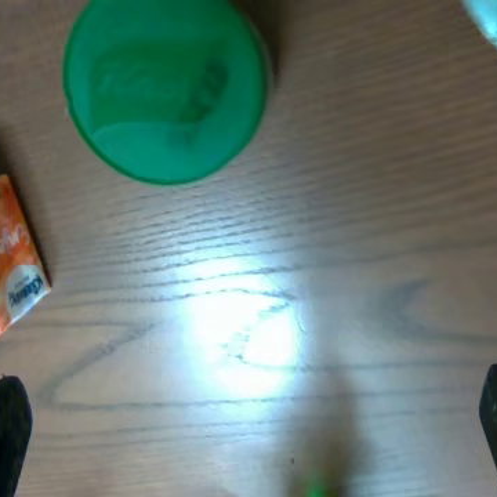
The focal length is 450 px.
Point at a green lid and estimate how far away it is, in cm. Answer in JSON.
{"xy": [164, 69], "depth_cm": 14.1}
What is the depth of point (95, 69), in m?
0.143
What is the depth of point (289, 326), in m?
0.265
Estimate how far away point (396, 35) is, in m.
0.204
